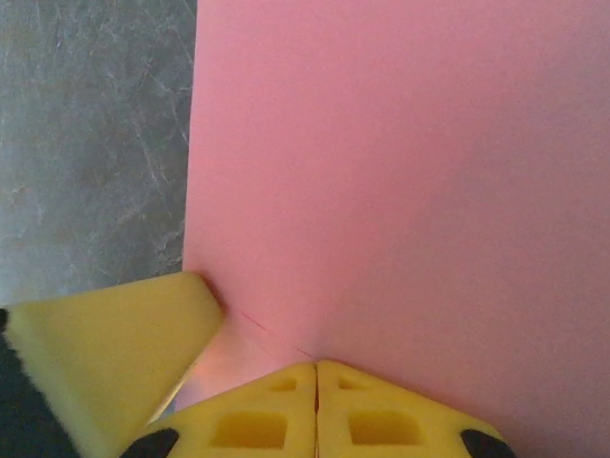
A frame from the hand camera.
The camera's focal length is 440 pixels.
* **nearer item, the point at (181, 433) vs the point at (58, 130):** point at (181, 433)
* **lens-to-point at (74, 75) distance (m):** 0.15
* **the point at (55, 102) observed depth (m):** 0.17
